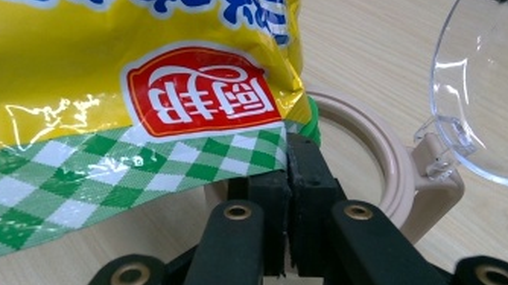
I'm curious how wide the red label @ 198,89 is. About 23 millimetres.
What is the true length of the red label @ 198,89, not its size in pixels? Approximately 38 millimetres.
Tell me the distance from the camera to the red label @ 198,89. It's roughly 91 millimetres from the lens.
